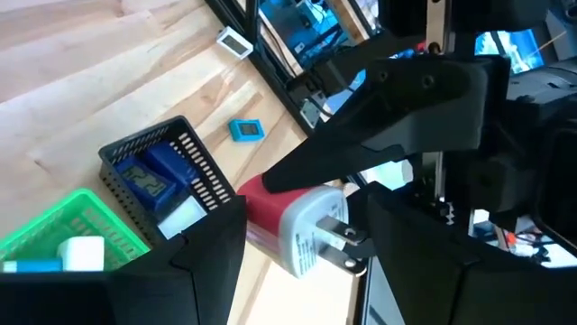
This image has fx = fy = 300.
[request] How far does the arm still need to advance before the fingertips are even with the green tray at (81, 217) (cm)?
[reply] 12.7 centimetres
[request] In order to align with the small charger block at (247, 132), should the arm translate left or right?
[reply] left
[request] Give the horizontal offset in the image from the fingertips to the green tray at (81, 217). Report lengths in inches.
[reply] 7.6 inches to the left
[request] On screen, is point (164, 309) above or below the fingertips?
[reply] below
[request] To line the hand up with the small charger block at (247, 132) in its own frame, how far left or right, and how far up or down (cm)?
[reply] 7.9 centimetres to the left, 7.5 centimetres down
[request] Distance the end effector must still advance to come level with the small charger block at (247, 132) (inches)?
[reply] 15.3 inches
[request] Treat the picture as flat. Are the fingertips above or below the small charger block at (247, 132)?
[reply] below
